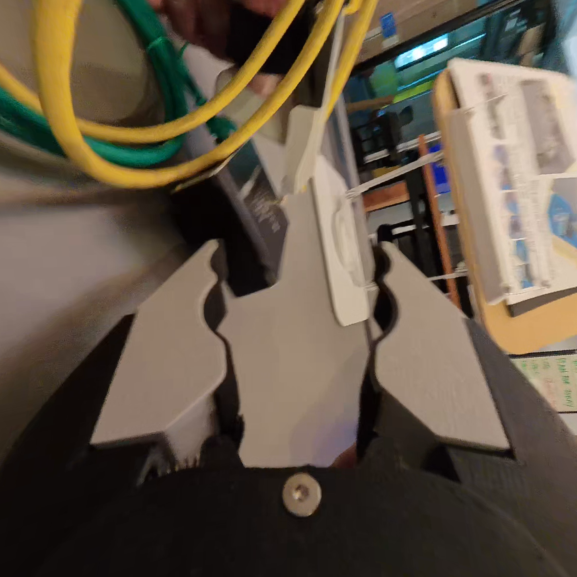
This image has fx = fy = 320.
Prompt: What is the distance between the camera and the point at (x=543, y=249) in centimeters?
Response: 37.1 cm

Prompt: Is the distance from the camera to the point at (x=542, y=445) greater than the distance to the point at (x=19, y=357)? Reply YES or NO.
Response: NO

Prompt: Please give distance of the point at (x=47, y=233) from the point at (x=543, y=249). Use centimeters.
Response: 46.8 cm

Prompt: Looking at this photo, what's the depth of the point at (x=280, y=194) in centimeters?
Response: 20.0 cm

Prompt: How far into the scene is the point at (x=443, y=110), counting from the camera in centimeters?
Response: 34.3 cm

